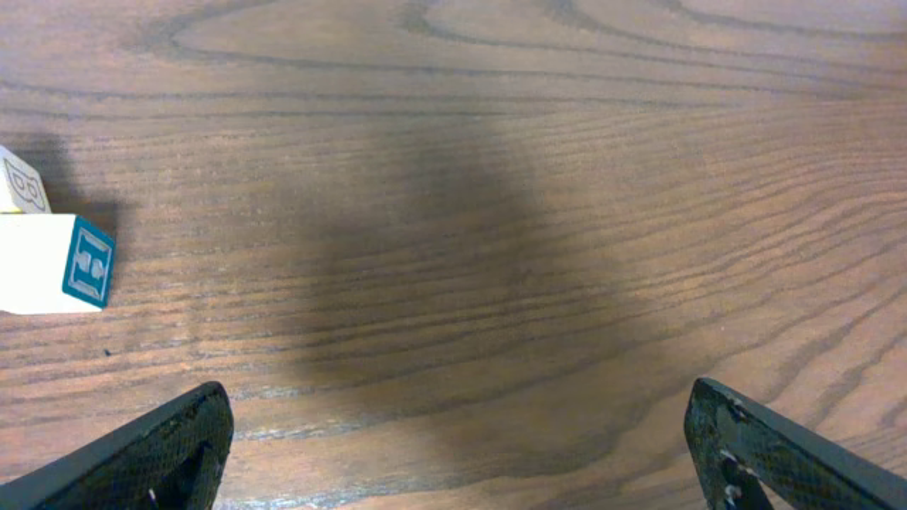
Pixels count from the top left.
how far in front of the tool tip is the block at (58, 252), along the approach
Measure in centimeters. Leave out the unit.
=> 7.4
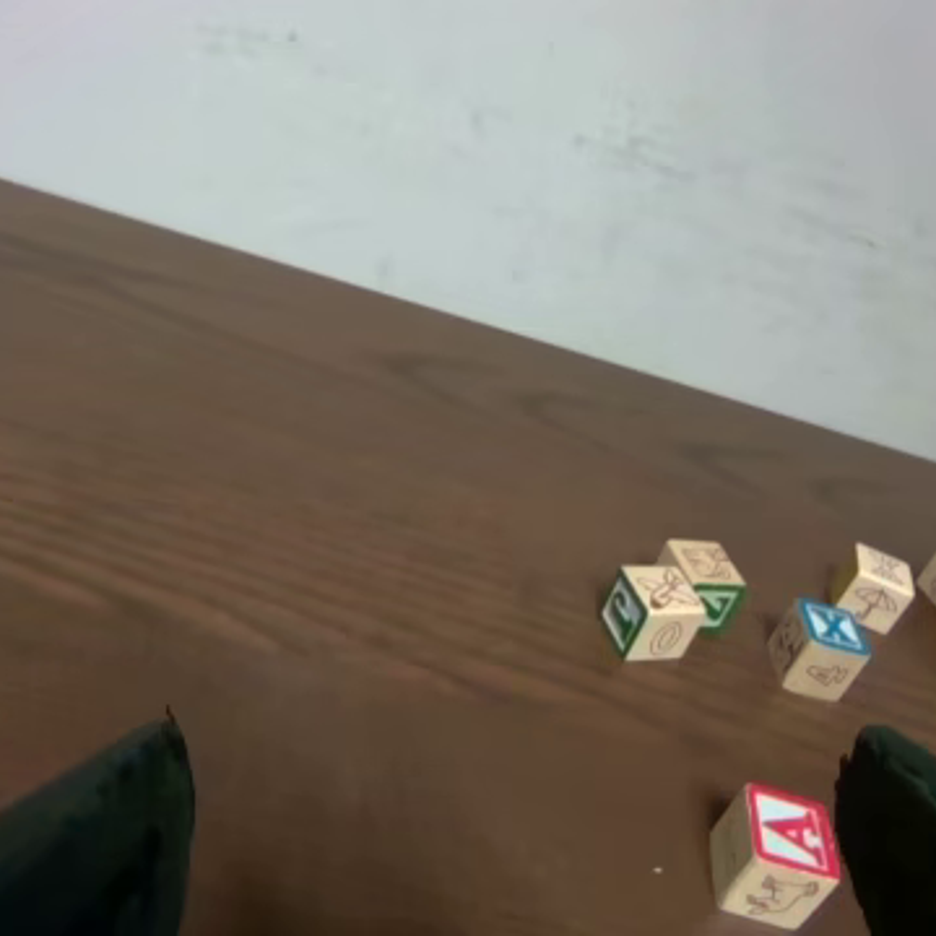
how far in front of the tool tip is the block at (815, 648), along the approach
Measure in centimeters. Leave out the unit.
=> 22.5
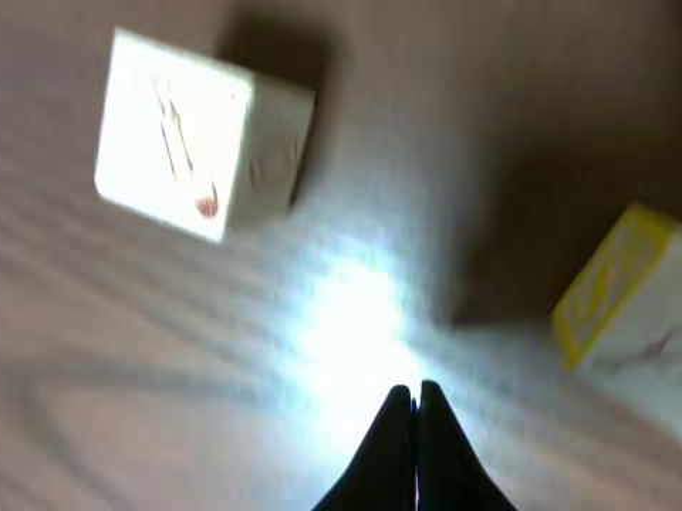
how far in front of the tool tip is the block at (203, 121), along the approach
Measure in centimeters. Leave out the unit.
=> 1.5
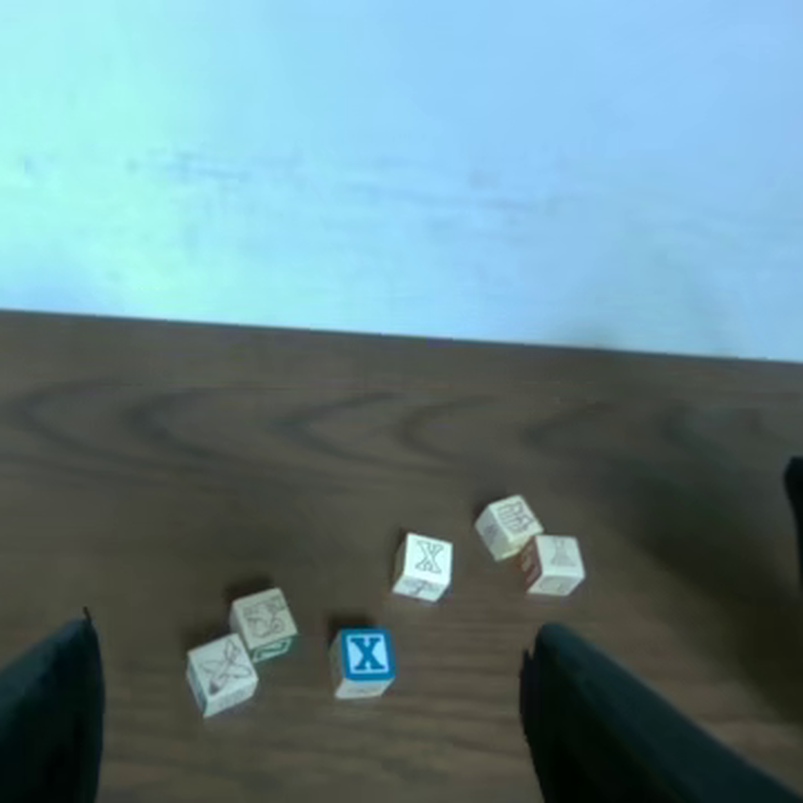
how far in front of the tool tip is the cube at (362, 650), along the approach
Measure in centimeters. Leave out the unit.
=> 24.3
